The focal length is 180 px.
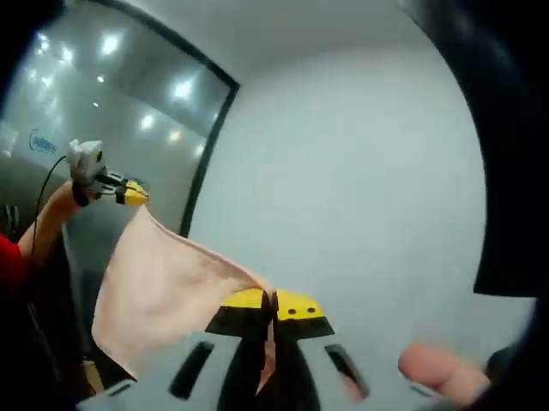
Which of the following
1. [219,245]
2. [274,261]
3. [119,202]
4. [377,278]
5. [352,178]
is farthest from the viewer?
[219,245]

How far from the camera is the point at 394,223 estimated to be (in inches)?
20.49

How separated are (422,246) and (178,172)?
1.27 meters

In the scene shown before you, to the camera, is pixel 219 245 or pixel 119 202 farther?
pixel 219 245

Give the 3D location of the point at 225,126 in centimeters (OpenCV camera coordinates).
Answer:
(-34.4, -55.6, 115.8)

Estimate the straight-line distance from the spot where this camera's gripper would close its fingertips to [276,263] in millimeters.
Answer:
628

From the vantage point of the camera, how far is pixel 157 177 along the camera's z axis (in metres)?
0.89

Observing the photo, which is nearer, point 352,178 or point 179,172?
point 352,178

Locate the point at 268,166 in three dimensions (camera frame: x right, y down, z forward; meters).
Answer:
(-0.029, -0.187, 0.863)

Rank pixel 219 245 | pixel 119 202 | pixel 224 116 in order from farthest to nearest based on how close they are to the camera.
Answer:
pixel 224 116 > pixel 219 245 > pixel 119 202

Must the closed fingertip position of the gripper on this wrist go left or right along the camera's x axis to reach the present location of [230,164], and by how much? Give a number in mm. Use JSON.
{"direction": "left", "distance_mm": 266}

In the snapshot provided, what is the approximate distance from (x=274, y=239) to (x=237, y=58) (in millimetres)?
1325

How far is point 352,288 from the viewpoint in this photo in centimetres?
54.9

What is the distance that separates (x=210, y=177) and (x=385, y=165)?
0.97 metres

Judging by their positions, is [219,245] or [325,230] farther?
[219,245]

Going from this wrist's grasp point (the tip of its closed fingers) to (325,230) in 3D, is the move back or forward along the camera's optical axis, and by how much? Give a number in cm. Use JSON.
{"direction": "forward", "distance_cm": 52.6}

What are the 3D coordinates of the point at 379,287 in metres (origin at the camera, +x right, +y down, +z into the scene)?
(0.360, 0.281, 0.497)

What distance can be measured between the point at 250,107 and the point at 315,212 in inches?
33.01

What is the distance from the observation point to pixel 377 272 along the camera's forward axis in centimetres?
51.6

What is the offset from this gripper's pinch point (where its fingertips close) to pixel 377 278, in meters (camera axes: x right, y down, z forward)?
(0.342, 0.196, 0.381)

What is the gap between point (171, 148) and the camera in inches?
36.93

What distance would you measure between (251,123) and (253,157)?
0.25 m

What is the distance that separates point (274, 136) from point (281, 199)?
34.5cm

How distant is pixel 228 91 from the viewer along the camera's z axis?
3.974ft

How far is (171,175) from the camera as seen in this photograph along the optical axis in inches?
37.95

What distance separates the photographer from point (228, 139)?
1.09 m

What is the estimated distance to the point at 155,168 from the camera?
0.87 metres
